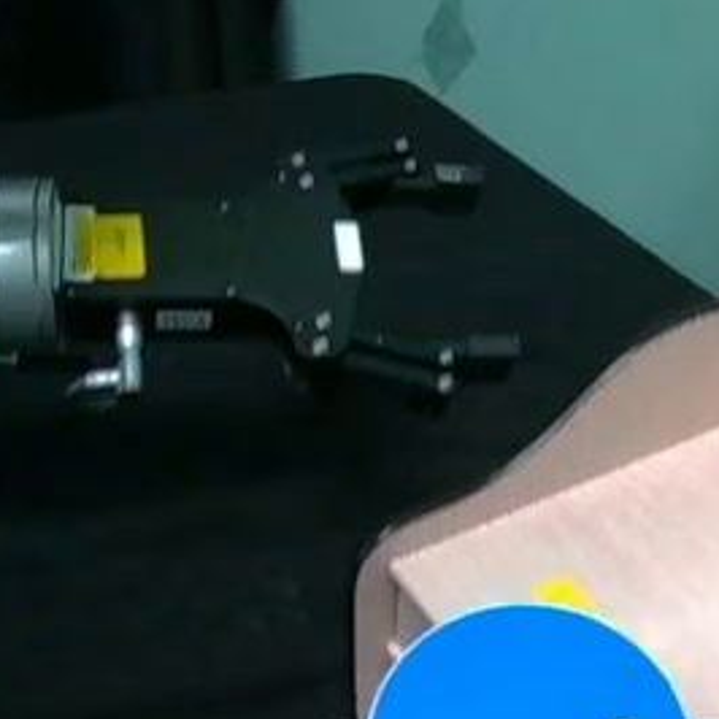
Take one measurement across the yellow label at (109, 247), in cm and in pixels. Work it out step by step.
Actual span ≈ 2.1 cm
Edge pixels: (77, 247), (144, 247)
Span in pixels = 144 - 77 = 67 px
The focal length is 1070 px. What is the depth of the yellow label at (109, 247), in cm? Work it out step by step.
Distance = focal length * actual span / span in pixels = 1070 * 2.1 / 67 = 33.5 cm
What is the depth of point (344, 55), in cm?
92.8
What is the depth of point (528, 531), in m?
0.338
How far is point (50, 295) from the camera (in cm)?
32.8
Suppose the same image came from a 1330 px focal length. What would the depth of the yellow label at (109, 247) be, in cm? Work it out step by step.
Distance = focal length * actual span / span in pixels = 1330 * 2.1 / 67 = 41.7 cm
